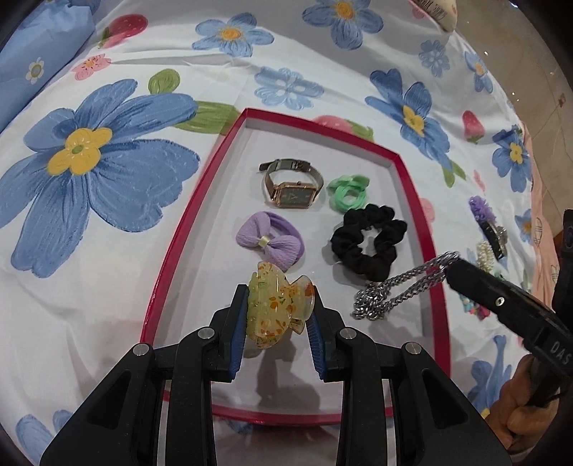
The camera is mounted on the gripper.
How much distance separates the camera from the watch at column 292, row 185? No need to be exact. Say it as you would aloud.

Eighteen centimetres.

Checking: how far is the surface at column 278, row 125 from my camera right now? No need to be exact. Say it as you would aloud.

Twenty-five centimetres.

Give the depth of the surface at column 235, row 311 relative to the camera. No need to be exact. Say it as you would aloud.

Ten centimetres.

Tell me whether the black scrunchie at column 369, row 242 is closer to the camera than the surface at column 151, row 362.

No.

From the viewpoint of this shot, is the surface at column 447, row 136 under 30 centimetres away?

No.

Tell which is farther away: the surface at column 102, row 224 or the red-rimmed white tray at column 415, row 201.

The red-rimmed white tray at column 415, row 201.

How far is the surface at column 363, row 310 from where the picture was taken? No need to be exact. Say it as you would aloud.

Fifteen centimetres.

